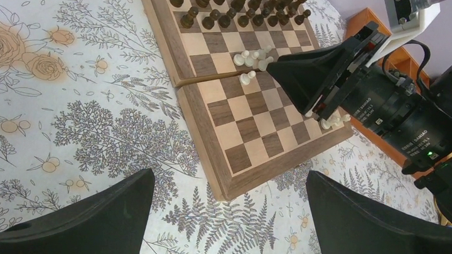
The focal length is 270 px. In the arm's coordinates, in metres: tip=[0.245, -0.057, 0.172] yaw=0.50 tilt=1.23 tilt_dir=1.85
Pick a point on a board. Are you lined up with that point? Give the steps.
Board: pixel (199, 50)
Where the gripper would land if lowered straight down: (150, 200)
Gap right in the image ≈ 0.037 m
Gap up in the image ≈ 0.184 m
Image right, in the arm's axes = (cos(yaw), sin(yaw)) = (cos(0.50), sin(0.50)) = (0.878, 0.479)
Image up, in the arm's axes = (-sin(yaw), cos(yaw)) = (-0.479, 0.878)
Move = gap right × image right + gap up × image up = 0.037 × (0.878, 0.479) + 0.184 × (-0.479, 0.878) = (-0.056, 0.179) m
Target = tip + move = (0.245, -0.057) + (-0.056, 0.179) = (0.189, 0.122) m
Distance to move = √((-0.056)² + 0.179²) = 0.188 m
Lined up (within 0.02 m)? 0.188 ≥ 0.02, so no
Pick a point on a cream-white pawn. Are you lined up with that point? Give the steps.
Cream-white pawn: pixel (246, 77)
Where the gripper would land if lowered straight down: (150, 200)
Gap right in the image ≈ 0.104 m
Gap up in the image ≈ 0.164 m
Image right, in the arm's axes = (cos(yaw), sin(yaw)) = (cos(0.50), sin(0.50)) = (0.878, 0.479)
Image up, in the arm's axes = (-sin(yaw), cos(yaw)) = (-0.479, 0.878)
Move = gap right × image right + gap up × image up = 0.104 × (0.878, 0.479) + 0.164 × (-0.479, 0.878) = (0.013, 0.194) m
Target = tip + move = (0.245, -0.057) + (0.013, 0.194) = (0.258, 0.137) m
Distance to move = √(0.013² + 0.194²) = 0.194 m
Lined up (within 0.02 m)? 0.194 ≥ 0.02, so no
